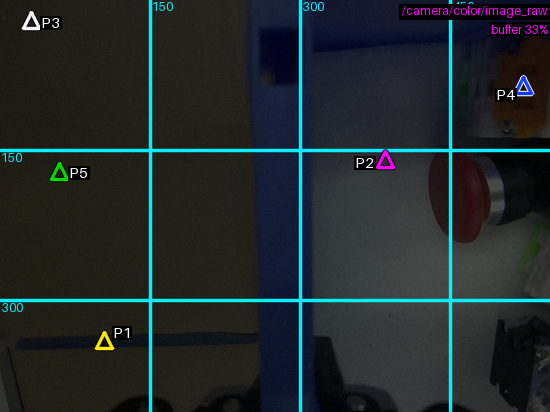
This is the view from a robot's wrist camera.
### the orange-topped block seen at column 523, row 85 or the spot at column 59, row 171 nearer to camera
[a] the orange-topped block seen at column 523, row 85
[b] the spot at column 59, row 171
[a] the orange-topped block seen at column 523, row 85

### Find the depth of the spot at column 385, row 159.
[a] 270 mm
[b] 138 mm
[a] 270 mm

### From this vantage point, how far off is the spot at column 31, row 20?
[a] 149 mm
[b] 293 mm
[b] 293 mm

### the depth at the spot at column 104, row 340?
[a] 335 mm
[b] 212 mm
[a] 335 mm

